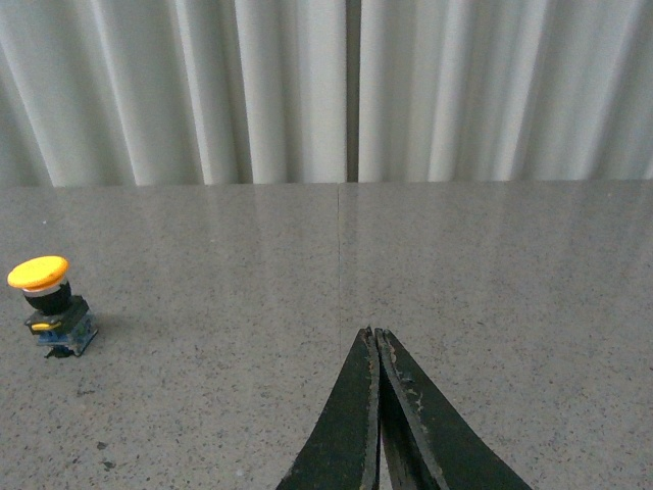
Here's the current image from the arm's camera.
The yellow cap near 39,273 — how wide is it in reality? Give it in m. I'd put it at 0.037 metres.
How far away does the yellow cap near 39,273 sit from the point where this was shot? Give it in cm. Approximately 29.4 centimetres.
